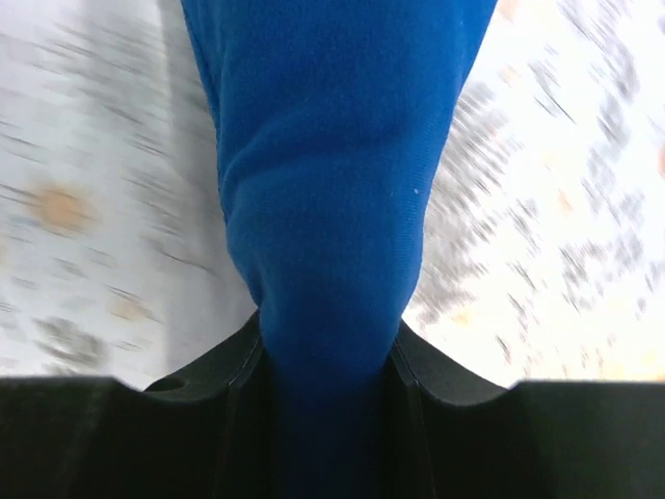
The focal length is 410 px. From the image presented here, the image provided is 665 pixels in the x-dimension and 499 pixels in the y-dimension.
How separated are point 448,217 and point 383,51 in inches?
6.21

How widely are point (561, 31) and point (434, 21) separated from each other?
0.17 m

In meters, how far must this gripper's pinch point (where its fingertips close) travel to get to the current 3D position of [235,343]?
0.06

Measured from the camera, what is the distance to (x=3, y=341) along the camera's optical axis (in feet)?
0.52

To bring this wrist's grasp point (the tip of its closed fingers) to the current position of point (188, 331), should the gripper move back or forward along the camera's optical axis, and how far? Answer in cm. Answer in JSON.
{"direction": "forward", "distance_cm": 4.0}

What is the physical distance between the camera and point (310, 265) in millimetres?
84

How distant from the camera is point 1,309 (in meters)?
0.15

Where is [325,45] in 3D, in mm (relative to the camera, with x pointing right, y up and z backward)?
(-1, 40, -78)

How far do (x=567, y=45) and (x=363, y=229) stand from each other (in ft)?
0.66

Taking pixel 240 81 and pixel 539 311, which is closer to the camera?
pixel 240 81

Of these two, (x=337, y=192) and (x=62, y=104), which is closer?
(x=337, y=192)

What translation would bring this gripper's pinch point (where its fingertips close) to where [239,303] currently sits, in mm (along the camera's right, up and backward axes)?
(-43, -4, -45)

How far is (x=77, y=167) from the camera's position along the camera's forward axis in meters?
0.15

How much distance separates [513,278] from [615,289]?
0.12 m

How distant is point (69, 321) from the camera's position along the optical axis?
0.17m

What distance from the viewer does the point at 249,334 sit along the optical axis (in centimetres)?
10.4

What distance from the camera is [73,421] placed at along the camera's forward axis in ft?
0.10

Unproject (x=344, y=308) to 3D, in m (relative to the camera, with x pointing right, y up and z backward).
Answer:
(0.002, -0.011, -0.086)

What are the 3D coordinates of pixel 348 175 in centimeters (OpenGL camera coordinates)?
(0.3, 1.6, -8.2)

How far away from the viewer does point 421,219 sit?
0.09 meters

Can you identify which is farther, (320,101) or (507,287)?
(507,287)

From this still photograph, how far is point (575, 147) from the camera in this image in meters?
0.24

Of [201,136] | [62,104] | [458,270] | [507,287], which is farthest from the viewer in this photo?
[507,287]

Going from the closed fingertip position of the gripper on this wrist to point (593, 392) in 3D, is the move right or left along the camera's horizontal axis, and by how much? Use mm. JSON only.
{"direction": "right", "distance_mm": 23}

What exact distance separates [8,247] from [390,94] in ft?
0.49

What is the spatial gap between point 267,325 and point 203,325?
11.1 cm

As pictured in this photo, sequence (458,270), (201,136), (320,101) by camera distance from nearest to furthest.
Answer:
(320,101) → (201,136) → (458,270)
